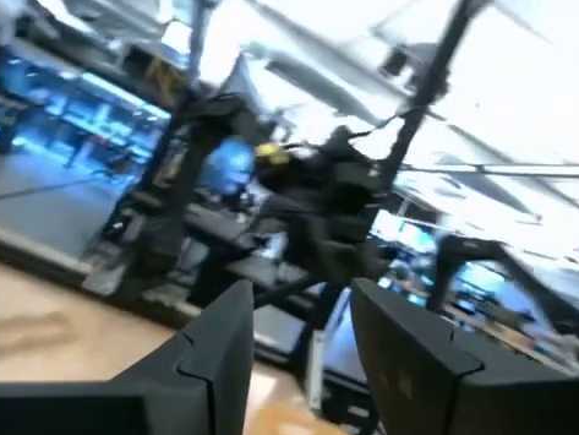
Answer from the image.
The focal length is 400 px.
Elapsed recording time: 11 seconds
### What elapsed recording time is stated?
The stated elapsed recording time is 11 seconds.

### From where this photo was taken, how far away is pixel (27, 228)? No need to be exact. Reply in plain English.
Pixel (27, 228) lies at roughly 3.3 m from the camera.

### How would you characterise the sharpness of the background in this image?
The background is noticeably blurred.

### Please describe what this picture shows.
The picture shows a blurred, tilted view of a workshop-like indoor space with black mechanical equipment and frames behind a pale surface, seen between two dark gripper fingers.

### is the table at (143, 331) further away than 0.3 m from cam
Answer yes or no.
Yes

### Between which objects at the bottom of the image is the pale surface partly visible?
Between the two dark gripper fingers

